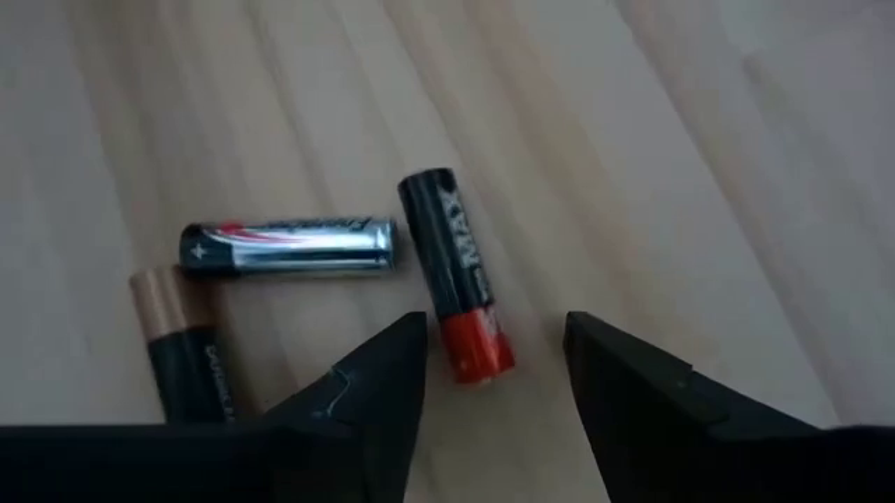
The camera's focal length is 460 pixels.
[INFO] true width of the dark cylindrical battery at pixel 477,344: 1.3 centimetres.
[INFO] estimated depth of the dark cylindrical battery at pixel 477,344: 10.0 centimetres.
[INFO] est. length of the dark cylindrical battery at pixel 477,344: 4.9 centimetres.
